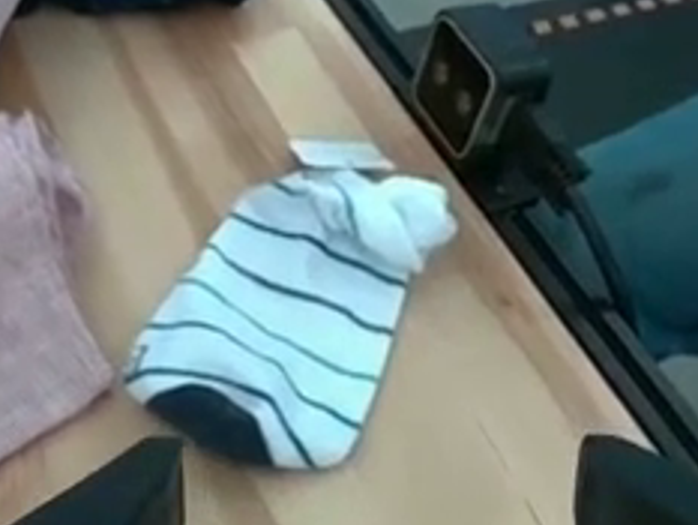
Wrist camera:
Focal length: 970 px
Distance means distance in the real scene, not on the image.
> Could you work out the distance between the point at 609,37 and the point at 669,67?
121 mm.
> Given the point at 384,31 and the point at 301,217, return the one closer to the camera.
The point at 301,217.
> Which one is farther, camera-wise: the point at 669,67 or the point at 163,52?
The point at 669,67.
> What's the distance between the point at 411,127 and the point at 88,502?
331 mm.
